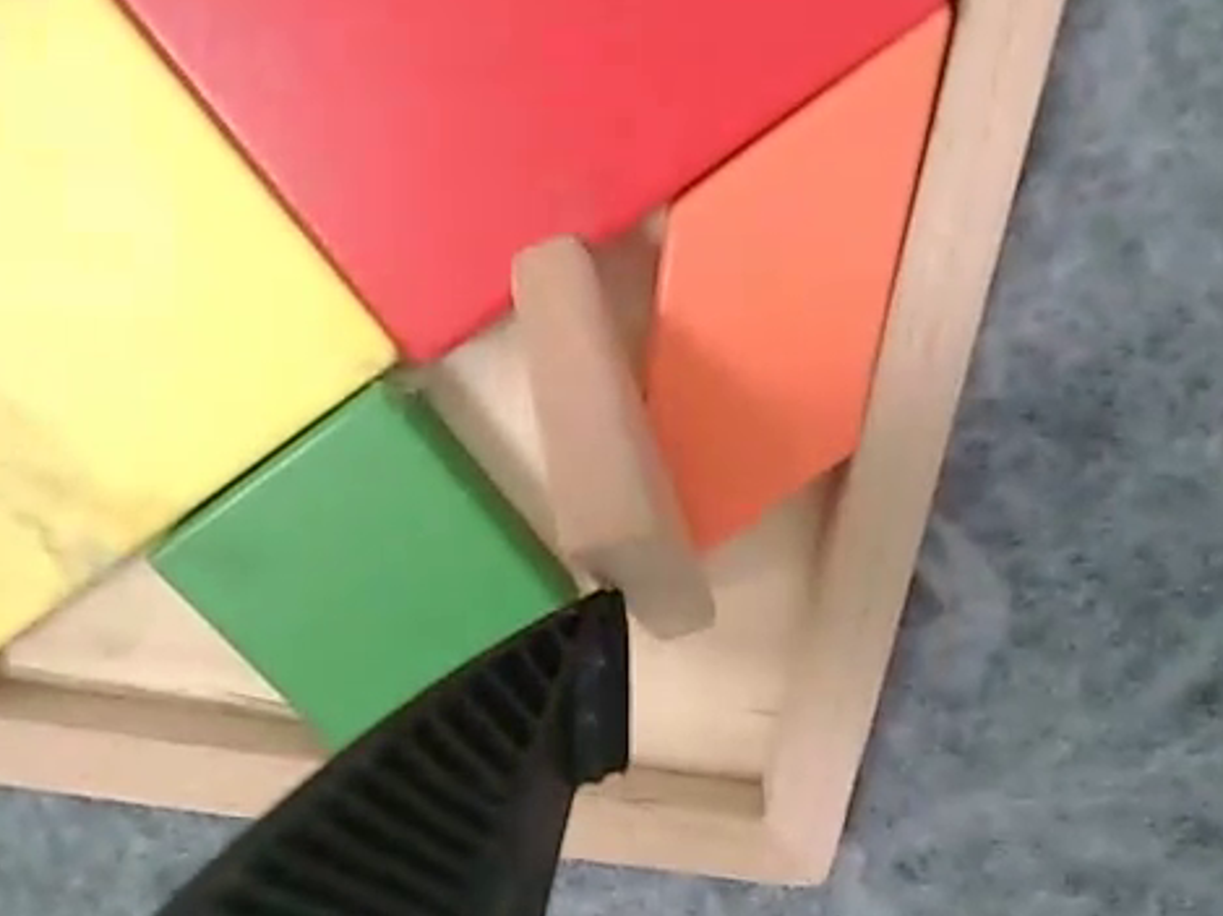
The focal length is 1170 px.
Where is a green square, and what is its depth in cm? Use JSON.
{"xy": [368, 559], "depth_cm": 13.7}
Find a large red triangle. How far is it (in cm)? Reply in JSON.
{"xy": [473, 76], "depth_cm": 11.9}
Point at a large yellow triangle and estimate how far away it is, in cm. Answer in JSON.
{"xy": [92, 259], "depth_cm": 12.4}
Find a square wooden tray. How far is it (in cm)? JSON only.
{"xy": [992, 207], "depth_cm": 12.6}
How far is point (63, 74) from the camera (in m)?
0.119
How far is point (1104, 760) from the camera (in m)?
0.160
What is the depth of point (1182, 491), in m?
0.148
